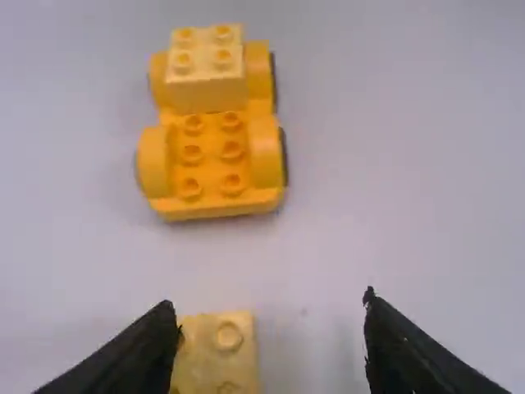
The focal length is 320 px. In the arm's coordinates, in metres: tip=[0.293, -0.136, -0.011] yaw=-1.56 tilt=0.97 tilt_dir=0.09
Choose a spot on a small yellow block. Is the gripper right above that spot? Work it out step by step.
Small yellow block: at (217, 349)
Going straight down, the gripper lands at: (279, 329)
Gap right in the image ≈ -0.018 m
Gap up in the image ≈ -0.009 m
Image right, in the arm's axes = (cos(yaw), sin(yaw)) = (cos(-1.56), sin(-1.56)) = (0.011, -1.000)
Image up, in the arm's axes = (-sin(yaw), cos(yaw)) = (1.000, 0.011)
Move = gap right × image right + gap up × image up = -0.018 × (0.011, -1.000) + (-0.009) × (1.000, 0.011) = (-0.009, 0.018) m
Goal = tip + move = (0.293, -0.136) + (-0.009, 0.018) = (0.284, -0.118) m
Length of the move = √((-0.009)² + 0.018²) = 0.02012 m
Lined up (within 0.02 m)? 0.02012 ≥ 0.02, so no
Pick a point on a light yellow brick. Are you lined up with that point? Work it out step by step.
Light yellow brick: at (206, 78)
Going straight down, the gripper lands at: (279, 329)
Gap right in the image ≈ -0.024 m
Gap up in the image ≈ 0.089 m
Image right, in the arm's axes = (cos(yaw), sin(yaw)) = (cos(-1.56), sin(-1.56)) = (0.011, -1.000)
Image up, in the arm's axes = (-sin(yaw), cos(yaw)) = (1.000, 0.011)
Move = gap right × image right + gap up × image up = -0.024 × (0.011, -1.000) + 0.089 × (1.000, 0.011) = (0.089, 0.025) m
Goal = tip + move = (0.293, -0.136) + (0.089, 0.025) = (0.382, -0.111) m
Length of the move = √(0.089² + 0.025²) = 0.092 m
Lined up (within 0.02 m)? 0.092 ≥ 0.02, so no
